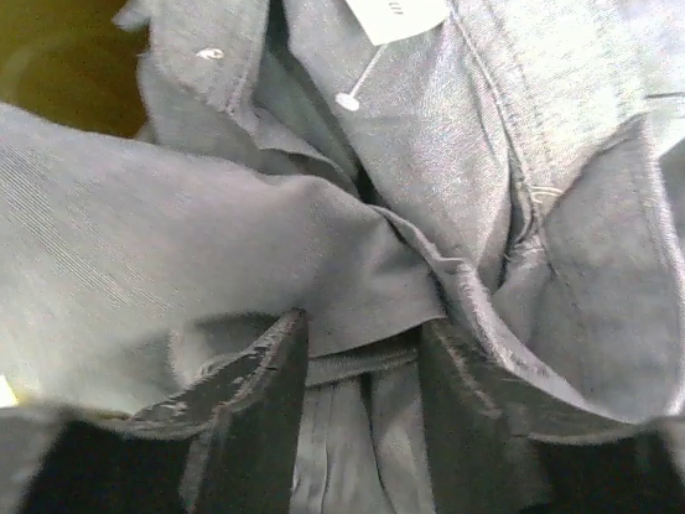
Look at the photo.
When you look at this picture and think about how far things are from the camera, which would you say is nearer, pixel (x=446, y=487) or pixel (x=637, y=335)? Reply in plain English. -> Pixel (x=446, y=487), by the look of it.
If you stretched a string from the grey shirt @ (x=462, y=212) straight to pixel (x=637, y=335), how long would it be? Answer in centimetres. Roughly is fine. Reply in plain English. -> Estimated: 5 cm.
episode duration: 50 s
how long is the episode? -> The episode is 50 s long.
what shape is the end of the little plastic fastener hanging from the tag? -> Small and rounded, like a pinhead
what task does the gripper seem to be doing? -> It seems to be picking up or handling a piece of grey clothing from a pile.
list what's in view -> Grey garments or fabric, a white tag on a plastic fastener, two dark gripper fingers, and a yellowish-olive area at the top left.
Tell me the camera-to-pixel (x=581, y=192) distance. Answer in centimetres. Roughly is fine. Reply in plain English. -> About 13 cm from the camera.
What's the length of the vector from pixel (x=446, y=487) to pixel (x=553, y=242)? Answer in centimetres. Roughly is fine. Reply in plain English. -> I'd say 7 cm.
